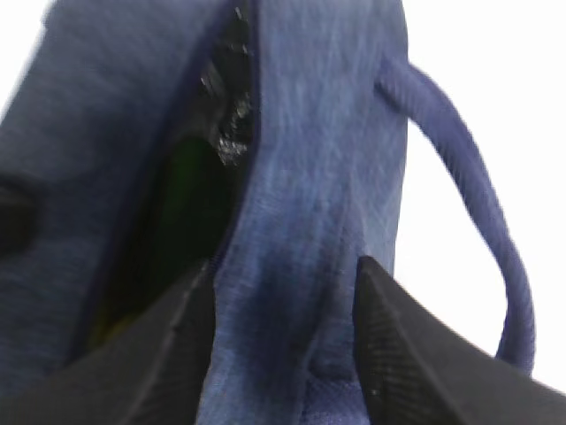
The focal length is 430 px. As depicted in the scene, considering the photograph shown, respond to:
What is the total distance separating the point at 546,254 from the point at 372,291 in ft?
0.878

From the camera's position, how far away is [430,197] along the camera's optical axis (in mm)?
336

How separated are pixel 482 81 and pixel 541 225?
11.5 centimetres

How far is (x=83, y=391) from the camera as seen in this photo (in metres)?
0.063

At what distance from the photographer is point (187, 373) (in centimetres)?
9.2

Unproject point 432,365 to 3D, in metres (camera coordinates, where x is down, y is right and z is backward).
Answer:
(0.027, 0.024, -0.070)

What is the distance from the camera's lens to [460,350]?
76 millimetres

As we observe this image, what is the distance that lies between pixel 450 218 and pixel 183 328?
0.921 ft

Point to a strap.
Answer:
(478, 196)

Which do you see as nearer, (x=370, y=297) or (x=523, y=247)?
(x=370, y=297)

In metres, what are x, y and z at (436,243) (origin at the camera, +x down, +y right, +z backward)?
(0.035, 0.112, -0.323)

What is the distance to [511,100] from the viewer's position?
0.335 metres

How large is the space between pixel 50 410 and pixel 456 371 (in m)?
0.059

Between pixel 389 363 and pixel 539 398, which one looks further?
pixel 389 363

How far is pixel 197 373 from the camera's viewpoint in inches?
4.00

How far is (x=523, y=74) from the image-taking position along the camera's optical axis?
13.06 inches

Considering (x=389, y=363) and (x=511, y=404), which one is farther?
(x=389, y=363)

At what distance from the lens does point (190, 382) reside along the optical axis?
3.75 inches
